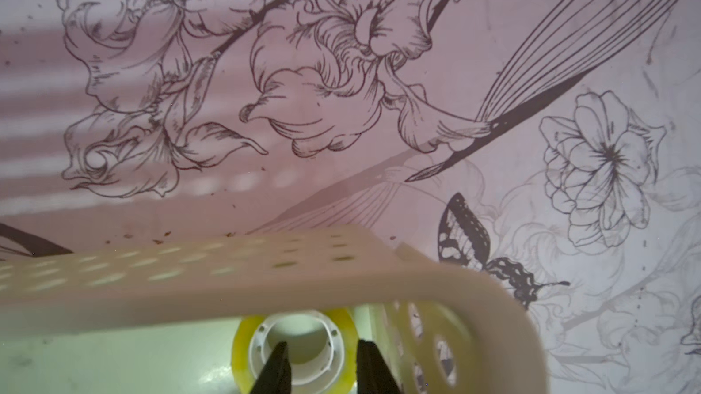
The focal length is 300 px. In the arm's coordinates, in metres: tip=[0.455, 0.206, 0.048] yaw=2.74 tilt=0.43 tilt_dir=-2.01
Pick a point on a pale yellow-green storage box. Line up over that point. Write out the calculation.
Pale yellow-green storage box: at (69, 355)
Spot straight below the gripper: (326, 332)
Offset right in the picture ≈ -0.109 m
Offset up in the picture ≈ -0.016 m
Picture right, in the arm's axes = (cos(yaw), sin(yaw)) = (cos(2.74), sin(2.74)) = (-0.920, 0.391)
Picture up, in the arm's axes = (-sin(yaw), cos(yaw)) = (-0.391, -0.920)
Move = offset right × picture right + offset up × picture up = -0.109 × (-0.920, 0.391) + (-0.016) × (-0.391, -0.920) = (0.107, -0.028) m
New position = tip + move = (0.455, 0.206) + (0.107, -0.028) = (0.562, 0.178) m
Distance to move = √(0.107² + (-0.028)²) = 0.111 m
Lined up before moving (within 0.02 m)? 0.111 ≥ 0.02, so no
